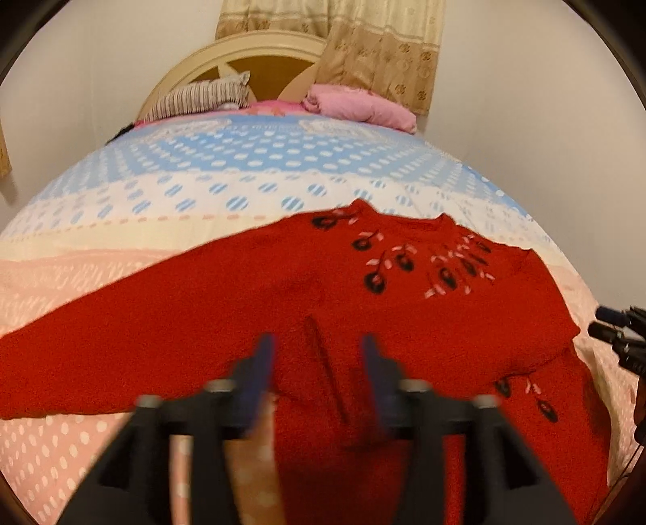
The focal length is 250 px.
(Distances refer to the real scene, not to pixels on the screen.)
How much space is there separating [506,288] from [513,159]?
1.660m

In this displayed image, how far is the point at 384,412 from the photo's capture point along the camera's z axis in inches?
2.78

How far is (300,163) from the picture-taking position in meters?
0.448

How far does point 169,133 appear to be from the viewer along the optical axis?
0.660m

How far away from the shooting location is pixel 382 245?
0.270m

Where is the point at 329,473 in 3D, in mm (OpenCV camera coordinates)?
(7, 109, 105)

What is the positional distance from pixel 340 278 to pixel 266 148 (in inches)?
16.91

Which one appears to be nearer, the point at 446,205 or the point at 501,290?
the point at 501,290

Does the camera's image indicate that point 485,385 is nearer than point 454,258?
Yes

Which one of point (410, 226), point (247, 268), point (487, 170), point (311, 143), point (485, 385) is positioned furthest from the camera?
point (487, 170)

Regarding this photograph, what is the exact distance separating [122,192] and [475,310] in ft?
1.747

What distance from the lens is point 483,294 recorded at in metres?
0.232

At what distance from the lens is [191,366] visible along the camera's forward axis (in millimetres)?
144

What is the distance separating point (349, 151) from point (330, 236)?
39.7cm

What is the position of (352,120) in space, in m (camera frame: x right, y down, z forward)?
(0.173, -0.743, 1.000)

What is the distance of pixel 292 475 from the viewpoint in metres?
0.103

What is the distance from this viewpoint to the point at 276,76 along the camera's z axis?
1163 millimetres

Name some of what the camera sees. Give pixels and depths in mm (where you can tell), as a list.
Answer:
- bed [242, 170]: 396 mm
- headboard [258, 56]
